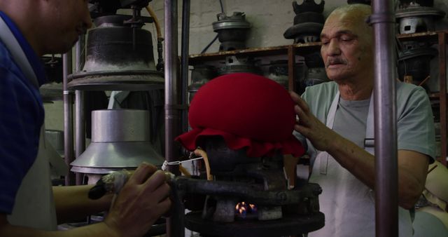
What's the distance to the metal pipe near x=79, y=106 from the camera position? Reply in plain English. 10 ft, roughly.
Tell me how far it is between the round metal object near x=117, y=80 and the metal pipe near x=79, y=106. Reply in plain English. My estimate is 2 ft.
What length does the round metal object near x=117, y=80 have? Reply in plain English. That's around 1 ft.
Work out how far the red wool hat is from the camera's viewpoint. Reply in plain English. 6 ft.
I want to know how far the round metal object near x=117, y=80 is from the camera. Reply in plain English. 8 ft.
